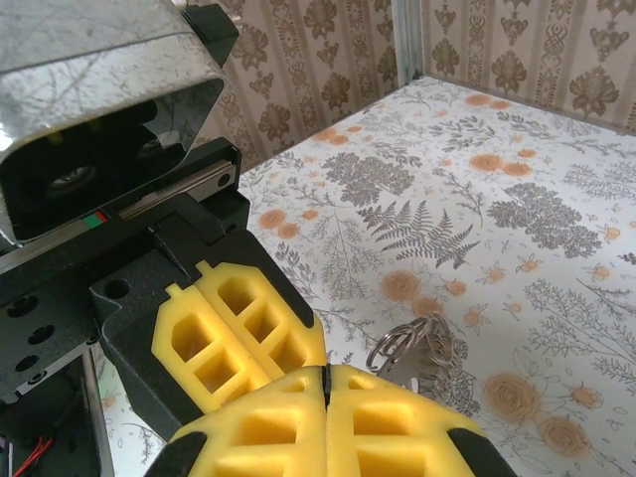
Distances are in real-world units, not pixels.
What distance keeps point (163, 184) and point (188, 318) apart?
0.166ft

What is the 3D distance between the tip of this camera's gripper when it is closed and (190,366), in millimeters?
36

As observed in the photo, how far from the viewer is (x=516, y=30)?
23.79 inches

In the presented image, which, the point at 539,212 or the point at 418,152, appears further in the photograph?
the point at 418,152

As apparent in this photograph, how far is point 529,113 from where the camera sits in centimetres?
59.1

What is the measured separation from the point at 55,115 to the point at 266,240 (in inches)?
18.25

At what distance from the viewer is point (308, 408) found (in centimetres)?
7.1

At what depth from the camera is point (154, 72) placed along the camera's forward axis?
65mm

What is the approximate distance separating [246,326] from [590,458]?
29.5cm

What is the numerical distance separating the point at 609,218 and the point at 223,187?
0.44 m

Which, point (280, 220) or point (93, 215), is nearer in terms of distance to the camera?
point (93, 215)

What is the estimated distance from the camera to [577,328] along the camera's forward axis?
13.38 inches

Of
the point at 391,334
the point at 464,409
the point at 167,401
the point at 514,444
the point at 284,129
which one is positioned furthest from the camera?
the point at 284,129

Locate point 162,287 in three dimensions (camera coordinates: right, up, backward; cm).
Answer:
(-4.3, -1.4, -10.6)

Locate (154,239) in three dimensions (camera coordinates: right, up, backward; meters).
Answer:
(-0.049, -0.001, -0.114)

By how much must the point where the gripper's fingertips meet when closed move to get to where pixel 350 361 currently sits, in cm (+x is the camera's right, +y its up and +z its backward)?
(2.7, -8.1, -27.4)

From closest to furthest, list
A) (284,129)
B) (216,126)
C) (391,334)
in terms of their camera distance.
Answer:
(391,334)
(216,126)
(284,129)

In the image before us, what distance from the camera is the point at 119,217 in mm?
112

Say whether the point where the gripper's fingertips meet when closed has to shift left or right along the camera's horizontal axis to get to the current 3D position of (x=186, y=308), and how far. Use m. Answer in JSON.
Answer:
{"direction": "left", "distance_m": 0.038}

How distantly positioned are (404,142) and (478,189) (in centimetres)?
16.0

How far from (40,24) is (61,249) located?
62mm

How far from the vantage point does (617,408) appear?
0.29 m

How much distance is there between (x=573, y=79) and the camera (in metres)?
0.57

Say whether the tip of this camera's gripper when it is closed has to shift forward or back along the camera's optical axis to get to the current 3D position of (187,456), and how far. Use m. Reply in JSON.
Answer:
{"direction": "back", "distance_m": 0.035}

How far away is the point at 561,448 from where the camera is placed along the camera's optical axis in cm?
28.0

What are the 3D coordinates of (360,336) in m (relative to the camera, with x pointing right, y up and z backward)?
(0.039, -0.097, -0.384)

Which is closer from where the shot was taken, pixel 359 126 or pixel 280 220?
pixel 280 220
